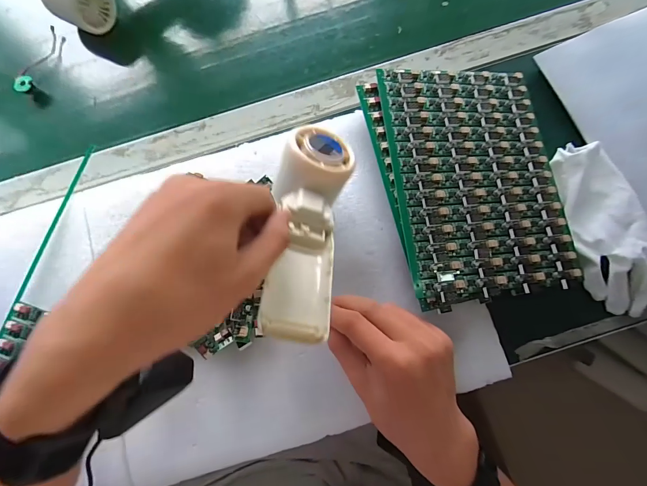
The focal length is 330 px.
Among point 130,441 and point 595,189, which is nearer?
point 130,441

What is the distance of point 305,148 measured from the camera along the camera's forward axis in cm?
24.5

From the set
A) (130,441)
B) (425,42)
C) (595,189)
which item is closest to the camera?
(130,441)

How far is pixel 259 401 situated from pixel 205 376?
0.167 ft

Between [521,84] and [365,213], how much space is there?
0.707 ft

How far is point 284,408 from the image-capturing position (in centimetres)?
28.2

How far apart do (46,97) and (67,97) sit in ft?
0.065

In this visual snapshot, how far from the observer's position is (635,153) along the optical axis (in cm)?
47.4

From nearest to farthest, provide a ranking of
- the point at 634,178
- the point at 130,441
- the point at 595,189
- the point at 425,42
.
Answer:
the point at 130,441 → the point at 595,189 → the point at 425,42 → the point at 634,178

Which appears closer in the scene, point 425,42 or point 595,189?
point 595,189

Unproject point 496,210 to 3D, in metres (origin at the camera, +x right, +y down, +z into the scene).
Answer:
(0.158, -0.030, 0.302)

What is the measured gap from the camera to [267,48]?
15.56 inches

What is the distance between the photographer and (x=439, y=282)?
271mm

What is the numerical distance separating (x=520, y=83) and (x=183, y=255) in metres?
0.377

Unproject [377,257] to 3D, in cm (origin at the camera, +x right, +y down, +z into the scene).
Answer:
(5.0, 1.3, 30.4)

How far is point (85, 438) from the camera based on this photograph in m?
0.165

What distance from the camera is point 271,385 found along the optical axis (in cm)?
28.4

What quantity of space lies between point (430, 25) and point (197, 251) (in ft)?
1.274

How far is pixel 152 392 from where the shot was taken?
0.195 m

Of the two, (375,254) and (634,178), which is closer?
(375,254)

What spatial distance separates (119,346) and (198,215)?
0.213 feet

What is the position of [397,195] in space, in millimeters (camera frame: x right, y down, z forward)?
(65, -42, 292)

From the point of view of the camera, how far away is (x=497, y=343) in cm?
29.0
